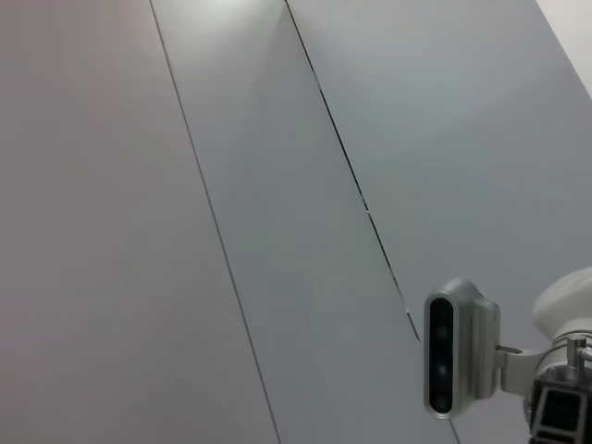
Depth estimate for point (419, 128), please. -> 98.5cm
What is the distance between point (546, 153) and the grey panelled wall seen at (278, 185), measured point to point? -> 40.9cm
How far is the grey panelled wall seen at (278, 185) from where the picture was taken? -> 86.2cm
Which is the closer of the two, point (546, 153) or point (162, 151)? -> point (162, 151)
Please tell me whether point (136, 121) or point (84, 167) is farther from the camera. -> point (136, 121)
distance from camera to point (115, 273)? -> 56.8cm
